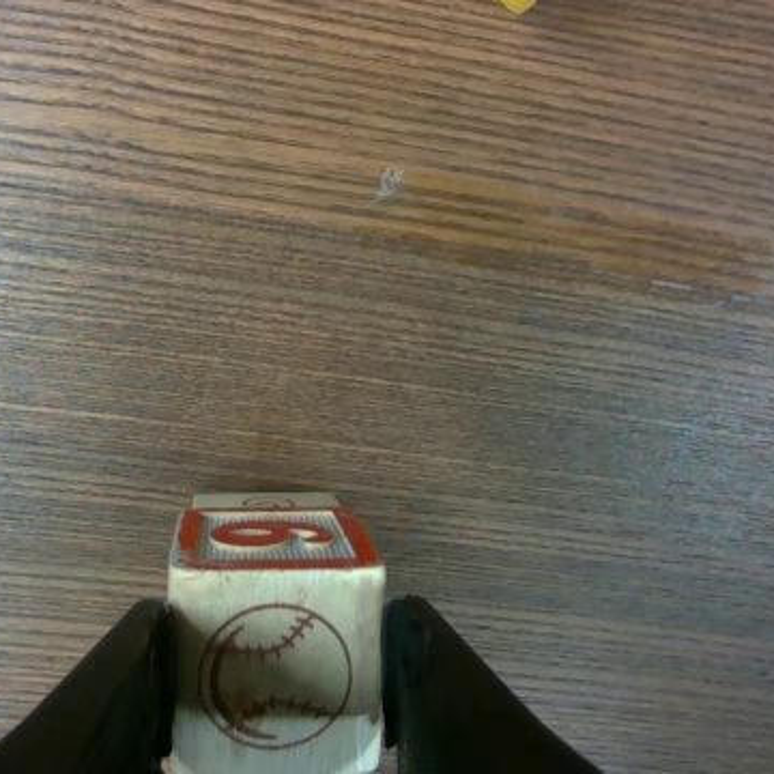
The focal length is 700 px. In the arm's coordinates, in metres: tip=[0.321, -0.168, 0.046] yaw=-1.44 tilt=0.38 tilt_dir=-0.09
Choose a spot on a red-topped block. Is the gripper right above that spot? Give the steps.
Red-topped block: at (274, 661)
Going straight down, the gripper lands at: (278, 635)
Gap right in the picture: about -0.001 m
Gap up in the picture: about -0.002 m
Picture right, in the arm's axes = (cos(yaw), sin(yaw)) = (cos(-1.44), sin(-1.44)) = (0.130, -0.991)
Picture up, in the arm's axes = (-sin(yaw), cos(yaw)) = (0.991, 0.130)
Move = gap right * picture right + gap up * picture up = -0.001 * (0.130, -0.991) + (-0.002) * (0.991, 0.130) = (-0.002, 0.001) m
Target = tip + move = (0.321, -0.168) + (-0.002, 0.001) = (0.319, -0.167) m
Distance to move = sqrt((-0.002)^2 + 0.001^2) = 0.002 m
Lined up (within 0.02 m)? 0.002 < 0.02, so yes
